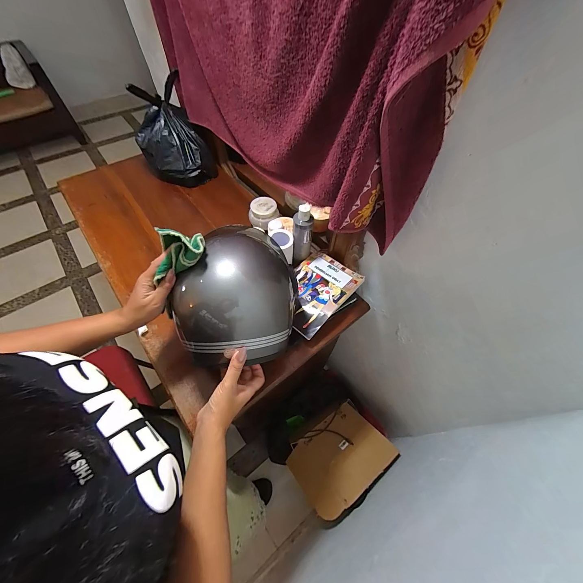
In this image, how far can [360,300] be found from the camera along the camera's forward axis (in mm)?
638

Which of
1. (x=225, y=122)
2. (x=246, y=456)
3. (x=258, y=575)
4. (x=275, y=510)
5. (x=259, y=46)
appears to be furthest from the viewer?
(x=275, y=510)

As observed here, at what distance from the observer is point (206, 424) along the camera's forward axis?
1.223 ft

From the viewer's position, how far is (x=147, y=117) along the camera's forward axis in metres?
0.813

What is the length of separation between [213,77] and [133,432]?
31.16 inches

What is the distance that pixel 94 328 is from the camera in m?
0.402

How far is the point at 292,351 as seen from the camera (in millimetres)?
556

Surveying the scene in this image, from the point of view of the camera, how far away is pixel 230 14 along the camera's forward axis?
1.577 ft

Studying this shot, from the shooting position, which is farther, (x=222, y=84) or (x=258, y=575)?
(x=258, y=575)

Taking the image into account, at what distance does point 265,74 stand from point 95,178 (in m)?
0.728

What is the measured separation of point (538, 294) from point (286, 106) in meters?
0.547

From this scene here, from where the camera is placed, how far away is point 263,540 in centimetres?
106.7

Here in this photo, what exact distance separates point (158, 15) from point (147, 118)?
25.6cm

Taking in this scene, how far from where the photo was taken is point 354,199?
415 mm

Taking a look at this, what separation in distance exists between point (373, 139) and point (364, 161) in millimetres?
29

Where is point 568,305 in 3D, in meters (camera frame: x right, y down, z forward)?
(0.388, 0.020, 0.357)

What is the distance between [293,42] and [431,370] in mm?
754

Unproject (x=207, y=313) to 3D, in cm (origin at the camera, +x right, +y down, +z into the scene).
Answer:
(-14.1, 3.6, 42.8)

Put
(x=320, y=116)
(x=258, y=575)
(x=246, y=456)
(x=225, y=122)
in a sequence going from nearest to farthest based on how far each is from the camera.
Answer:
1. (x=320, y=116)
2. (x=225, y=122)
3. (x=258, y=575)
4. (x=246, y=456)

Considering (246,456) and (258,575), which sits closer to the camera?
(258,575)

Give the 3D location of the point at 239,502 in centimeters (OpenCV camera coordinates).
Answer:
(-11.7, 47.8, 57.7)

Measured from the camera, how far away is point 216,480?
340 mm

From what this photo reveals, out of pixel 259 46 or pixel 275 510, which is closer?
pixel 259 46
